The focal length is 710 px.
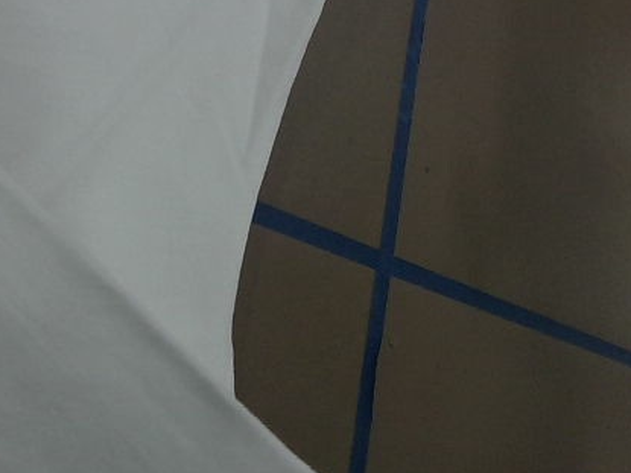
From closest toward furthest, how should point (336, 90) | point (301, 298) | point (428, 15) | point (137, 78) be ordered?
point (137, 78) → point (301, 298) → point (336, 90) → point (428, 15)

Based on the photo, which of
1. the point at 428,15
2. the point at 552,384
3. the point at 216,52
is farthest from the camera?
the point at 552,384

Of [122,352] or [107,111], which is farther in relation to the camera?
[107,111]

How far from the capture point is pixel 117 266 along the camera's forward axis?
0.25 metres

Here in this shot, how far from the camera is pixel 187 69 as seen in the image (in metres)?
0.28

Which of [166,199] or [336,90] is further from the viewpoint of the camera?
[336,90]

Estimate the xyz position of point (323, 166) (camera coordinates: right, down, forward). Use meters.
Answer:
(0.003, -0.032, 0.327)

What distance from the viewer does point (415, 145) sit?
0.37 metres

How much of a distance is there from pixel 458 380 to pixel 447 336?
0.077 ft

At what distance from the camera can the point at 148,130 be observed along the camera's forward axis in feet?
0.86

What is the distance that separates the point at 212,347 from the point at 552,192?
0.27 m

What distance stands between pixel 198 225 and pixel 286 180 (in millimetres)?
58

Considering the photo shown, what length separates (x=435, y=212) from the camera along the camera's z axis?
14.80 inches

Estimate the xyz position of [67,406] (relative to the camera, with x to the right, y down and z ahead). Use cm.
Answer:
(-7.6, 5.2, 21.7)

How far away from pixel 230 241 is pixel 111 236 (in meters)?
0.05

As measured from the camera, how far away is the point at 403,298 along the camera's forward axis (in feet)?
1.16

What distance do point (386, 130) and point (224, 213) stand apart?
0.12 m

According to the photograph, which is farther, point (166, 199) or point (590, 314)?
point (590, 314)

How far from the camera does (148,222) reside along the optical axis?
25.6 centimetres

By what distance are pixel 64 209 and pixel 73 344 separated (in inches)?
1.95

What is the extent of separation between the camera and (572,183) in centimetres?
46.8

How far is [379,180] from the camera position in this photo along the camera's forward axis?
35.1cm

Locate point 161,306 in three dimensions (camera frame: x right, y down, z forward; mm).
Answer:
(-56, 25, 255)
